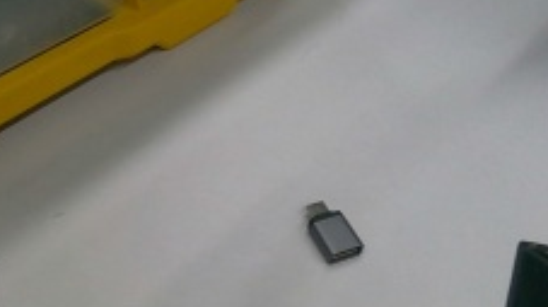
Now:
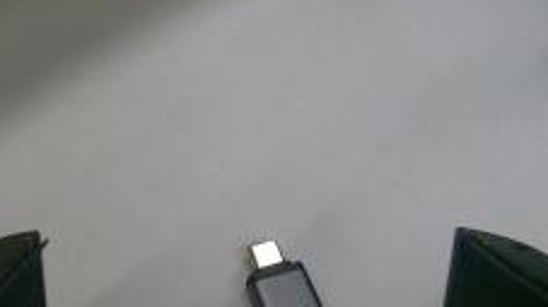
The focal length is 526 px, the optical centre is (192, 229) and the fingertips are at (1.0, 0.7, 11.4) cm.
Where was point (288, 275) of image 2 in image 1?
[332, 218]
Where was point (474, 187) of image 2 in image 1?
[453, 164]
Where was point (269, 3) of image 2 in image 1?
[301, 63]
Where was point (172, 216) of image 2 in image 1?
[256, 192]
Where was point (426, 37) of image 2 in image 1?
[412, 73]
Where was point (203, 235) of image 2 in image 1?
[276, 202]
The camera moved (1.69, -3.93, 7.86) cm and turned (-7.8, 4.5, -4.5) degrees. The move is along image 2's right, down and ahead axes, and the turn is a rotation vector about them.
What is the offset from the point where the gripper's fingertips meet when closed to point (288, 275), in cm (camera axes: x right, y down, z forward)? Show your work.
Same point in image 1: (332, 218)
Lens distortion: small
Without the rotation = (332, 218) rotated by (7.8, -4.5, 4.5) degrees = (293, 156)
Shift in y = 156 − 275 = -119 px
Pixels from centre = 156 − 229 = -73 px
Depth = (focal length × move down − pixels from centre × move ahead) ÷ shift = (526 × (-3.93) − (-73) × 7.86) ÷ (-119) = (-2067.18 − (-573.78)) ÷ (-119) = -1493.4 ÷ (-119) = 12.5 cm
Right of the camera = (x − centre x) × depth ÷ focal length = (288 − 192) × 12.5 ÷ 526 = 2.3 cm
Down from the camera = (y − centre y) × depth ÷ focal length = (275 − 229) × 12.5 ÷ 526 = 1.1 cm
Offset = (right, down, depth) − fingertips = (2.3, 1.1, 12.5) − (1.0, 0.7, 11.4) = (1.3, 0.4, 1.1) cm
Is that point where the fingertips would close? maybe
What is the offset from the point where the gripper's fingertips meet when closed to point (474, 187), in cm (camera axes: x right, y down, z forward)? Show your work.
Same point in image 1: (453, 164)
Lens distortion: small
Without the rotation = (453, 164) rotated by (7.8, -4.5, 4.5) degrees = (416, 112)
Shift in y = 112 − 187 = -75 px
Pixels from centre = 112 − 229 = -117 px
Depth = (focal length × move down − pixels from centre × move ahead) ÷ shift = (526 × (-3.93) − (-117) × 7.86) ÷ (-75) = (-2067.18 − (-919.62)) ÷ (-75) = -1147.56 ÷ (-75) = 15.3 cm
Right of the camera = (x − centre x) × depth ÷ focal length = (474 − 192) × 15.3 ÷ 526 = 8.2 cm
Down from the camera = (y − centre y) × depth ÷ focal length = (187 − 229) × 15.3 ÷ 526 = -1.2 cm
Offset = (right, down, depth) − fingertips = (8.2, -1.2, 15.3) − (1.0, 0.7, 11.4) = (7.2, -1.9, 3.9) cm
Is that point where the fingertips would close? no
